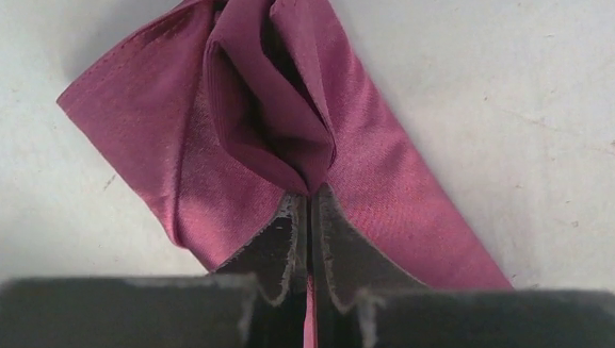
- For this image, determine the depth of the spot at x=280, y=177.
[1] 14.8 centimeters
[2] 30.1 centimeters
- 1
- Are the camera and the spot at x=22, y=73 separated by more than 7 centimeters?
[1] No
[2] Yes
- 2
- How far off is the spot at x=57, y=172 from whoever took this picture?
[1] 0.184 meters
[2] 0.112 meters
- 1
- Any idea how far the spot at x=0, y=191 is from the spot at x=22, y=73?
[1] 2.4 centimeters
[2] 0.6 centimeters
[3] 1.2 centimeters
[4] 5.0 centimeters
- 4
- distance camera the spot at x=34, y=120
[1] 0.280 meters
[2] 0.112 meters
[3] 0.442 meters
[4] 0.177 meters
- 4
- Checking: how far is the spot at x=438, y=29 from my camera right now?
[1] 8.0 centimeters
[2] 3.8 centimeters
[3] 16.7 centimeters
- 3
